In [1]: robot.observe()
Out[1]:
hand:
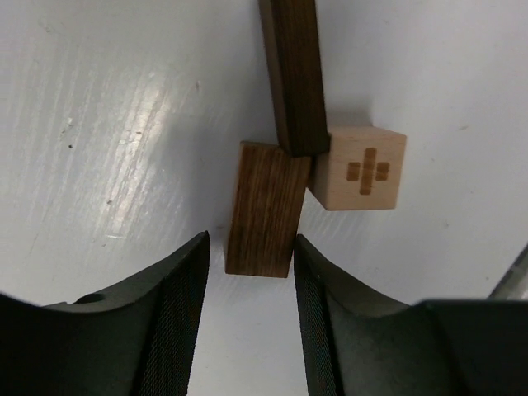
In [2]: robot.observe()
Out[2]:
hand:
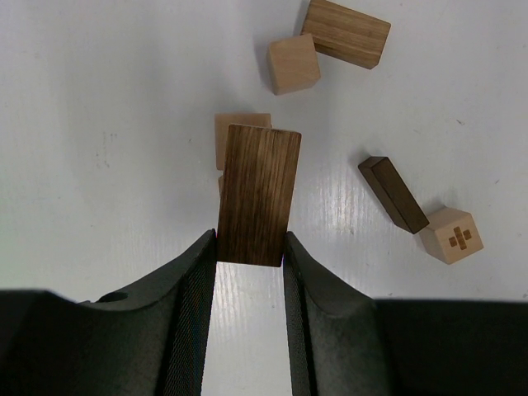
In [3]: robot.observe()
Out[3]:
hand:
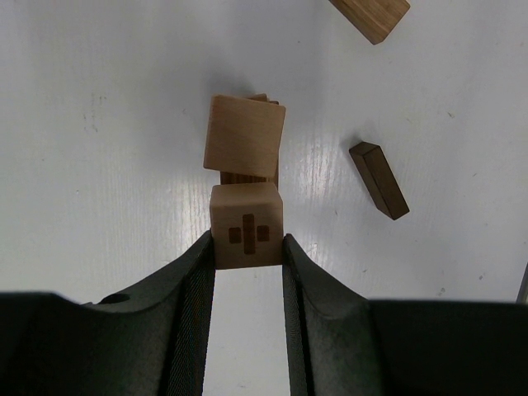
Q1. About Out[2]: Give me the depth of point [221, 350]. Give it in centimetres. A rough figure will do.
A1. 27

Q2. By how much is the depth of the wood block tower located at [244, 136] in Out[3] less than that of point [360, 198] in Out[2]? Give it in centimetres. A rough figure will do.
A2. 13

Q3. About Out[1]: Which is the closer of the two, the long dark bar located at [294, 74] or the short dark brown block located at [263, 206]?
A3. long dark bar

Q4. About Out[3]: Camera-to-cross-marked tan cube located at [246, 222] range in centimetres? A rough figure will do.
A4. 13

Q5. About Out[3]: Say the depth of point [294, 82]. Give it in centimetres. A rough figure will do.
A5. 24

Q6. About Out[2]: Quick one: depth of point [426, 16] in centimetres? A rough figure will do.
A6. 24

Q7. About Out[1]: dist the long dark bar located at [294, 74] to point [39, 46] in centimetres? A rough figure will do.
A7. 10

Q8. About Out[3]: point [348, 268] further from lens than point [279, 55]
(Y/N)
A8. Y

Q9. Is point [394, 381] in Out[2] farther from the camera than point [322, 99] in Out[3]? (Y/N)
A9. N

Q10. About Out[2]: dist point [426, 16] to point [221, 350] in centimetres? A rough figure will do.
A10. 31

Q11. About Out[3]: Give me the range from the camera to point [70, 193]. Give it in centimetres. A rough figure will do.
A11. 24

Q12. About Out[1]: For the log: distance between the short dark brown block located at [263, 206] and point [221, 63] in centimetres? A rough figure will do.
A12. 6

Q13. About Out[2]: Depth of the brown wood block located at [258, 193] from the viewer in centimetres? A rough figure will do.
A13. 13

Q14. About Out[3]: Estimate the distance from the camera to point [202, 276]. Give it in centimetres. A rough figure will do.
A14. 11

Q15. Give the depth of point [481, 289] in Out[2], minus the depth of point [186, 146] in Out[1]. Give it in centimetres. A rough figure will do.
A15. 13

